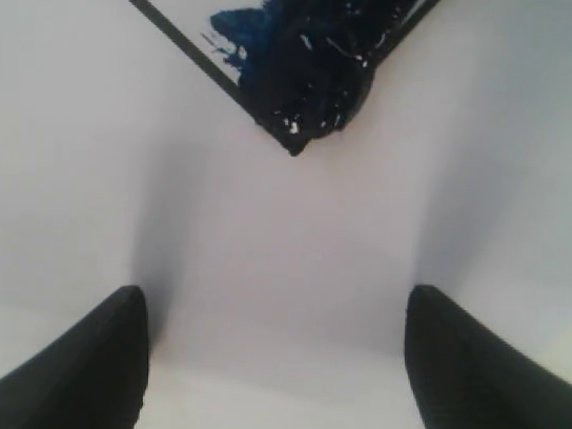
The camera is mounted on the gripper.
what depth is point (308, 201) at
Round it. 13 cm.
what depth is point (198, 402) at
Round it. 14 cm.
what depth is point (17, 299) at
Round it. 13 cm.
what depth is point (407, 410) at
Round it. 14 cm.
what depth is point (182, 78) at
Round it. 12 cm.
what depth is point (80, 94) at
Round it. 12 cm.
